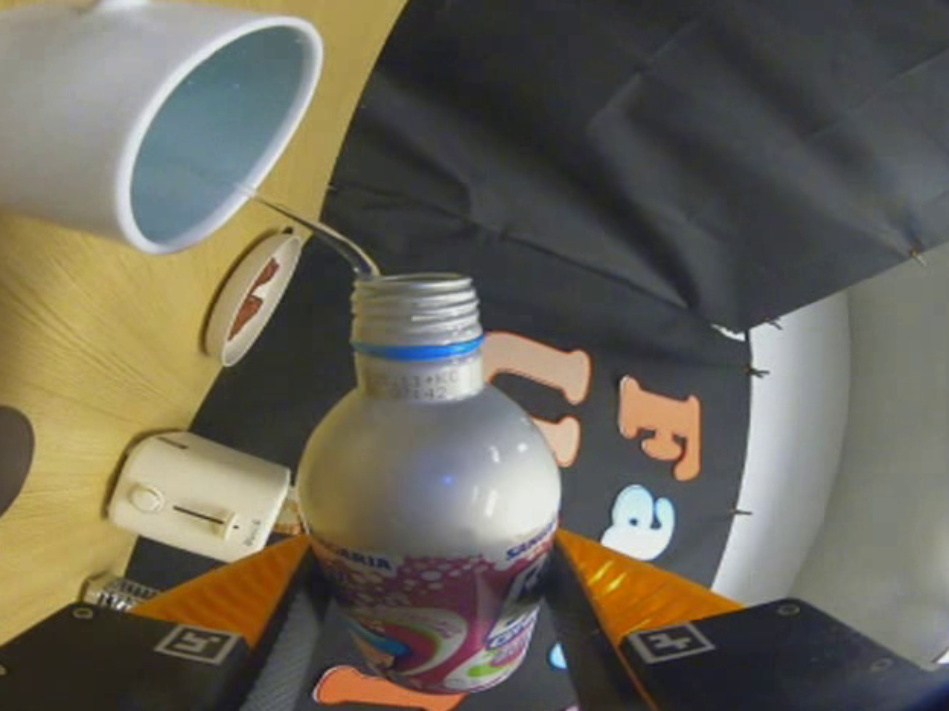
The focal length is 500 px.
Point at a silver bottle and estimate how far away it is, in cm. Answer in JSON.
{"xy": [427, 481], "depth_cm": 9.6}
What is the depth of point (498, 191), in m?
0.897
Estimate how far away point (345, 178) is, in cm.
93.9
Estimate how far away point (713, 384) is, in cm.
110.5
